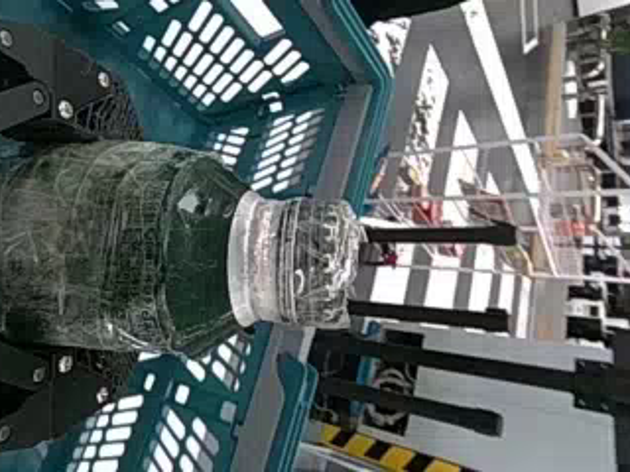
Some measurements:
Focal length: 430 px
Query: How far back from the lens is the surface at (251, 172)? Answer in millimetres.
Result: 419 mm
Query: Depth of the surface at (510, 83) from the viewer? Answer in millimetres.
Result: 4726 mm
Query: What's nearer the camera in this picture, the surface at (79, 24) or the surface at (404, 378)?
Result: the surface at (79, 24)
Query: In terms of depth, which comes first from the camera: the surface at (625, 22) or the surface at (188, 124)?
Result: the surface at (188, 124)
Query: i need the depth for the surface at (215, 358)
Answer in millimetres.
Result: 334 mm
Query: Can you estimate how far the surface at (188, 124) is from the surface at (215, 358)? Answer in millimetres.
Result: 288 mm
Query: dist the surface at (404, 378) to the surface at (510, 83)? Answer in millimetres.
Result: 3954 mm
